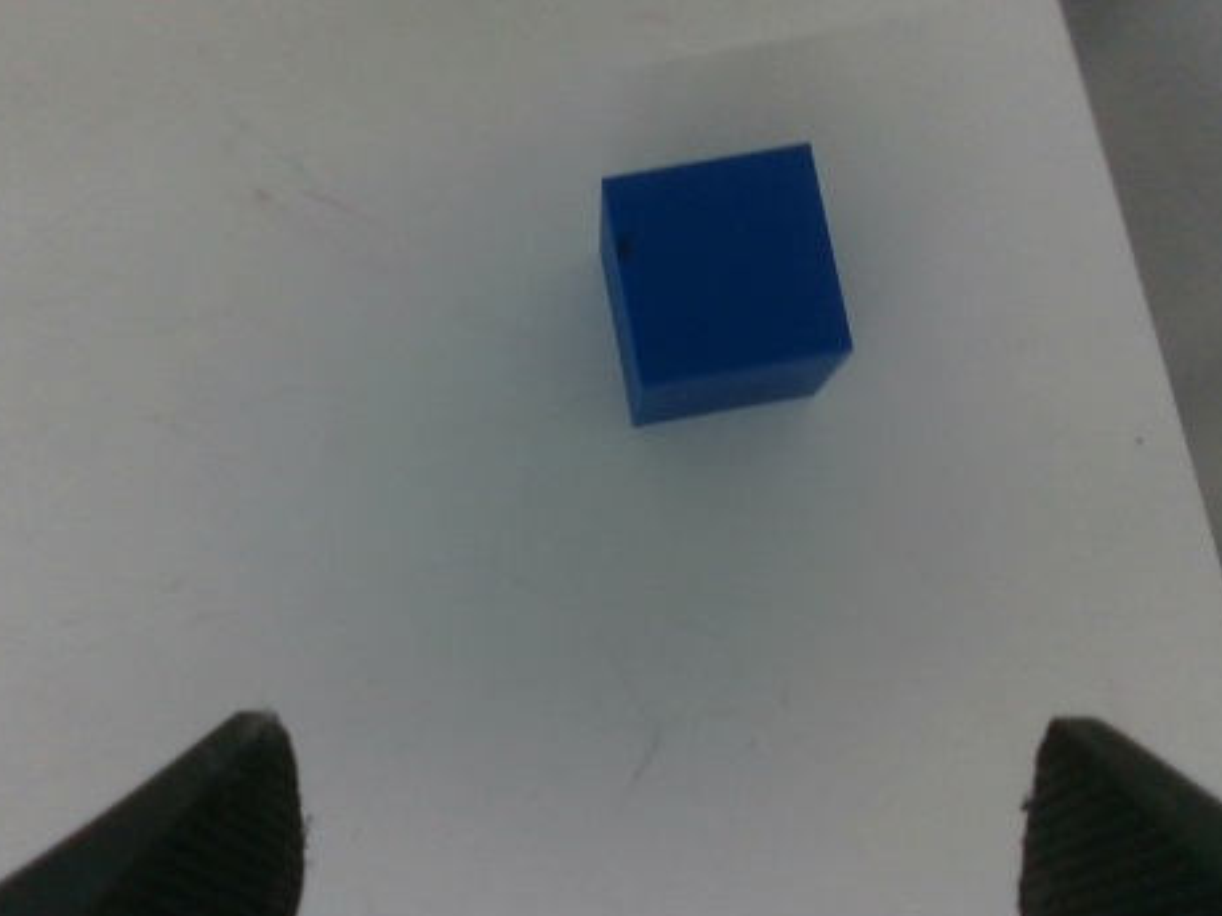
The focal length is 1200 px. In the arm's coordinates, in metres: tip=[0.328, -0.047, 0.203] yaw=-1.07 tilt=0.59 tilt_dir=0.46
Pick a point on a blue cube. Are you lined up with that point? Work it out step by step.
Blue cube: at (717, 246)
Where the gripper would land: (606, 789)
Offset right in the image ≈ 0.023 m
Offset up in the image ≈ 0.119 m
Image right, in the arm's axes = (cos(yaw), sin(yaw)) = (cos(-1.07), sin(-1.07)) = (0.480, -0.877)
Image up, in the arm's axes = (-sin(yaw), cos(yaw)) = (0.877, 0.480)
Move = offset right × image right + offset up × image up = 0.023 × (0.480, -0.877) + 0.119 × (0.877, 0.480) = (0.115, 0.037) m
New position = tip + move = (0.328, -0.047) + (0.115, 0.037) = (0.443, -0.010) m
Distance to move = √(0.115² + 0.037²) = 0.121 m
Lined up (within 0.02 m)? 0.121 ≥ 0.02, so no
